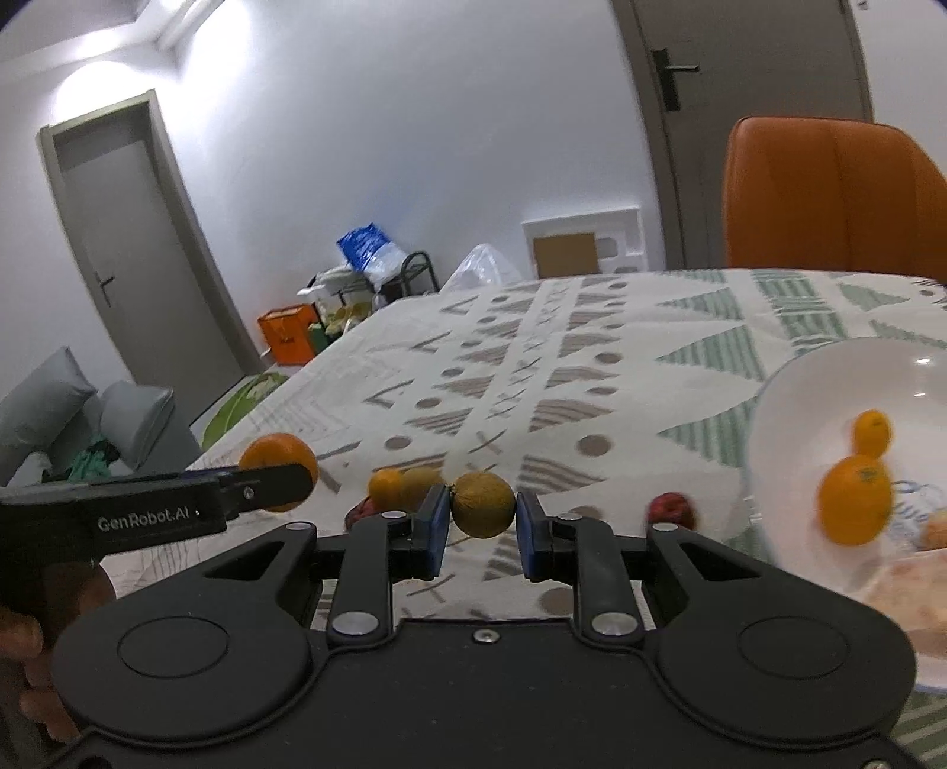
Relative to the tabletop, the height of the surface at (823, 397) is 23 mm.
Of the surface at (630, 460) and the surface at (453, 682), the surface at (453, 682) is higher.
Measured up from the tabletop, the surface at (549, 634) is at 111 mm.
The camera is 170 mm above the tabletop.
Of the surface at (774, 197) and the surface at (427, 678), the surface at (427, 678) is higher.
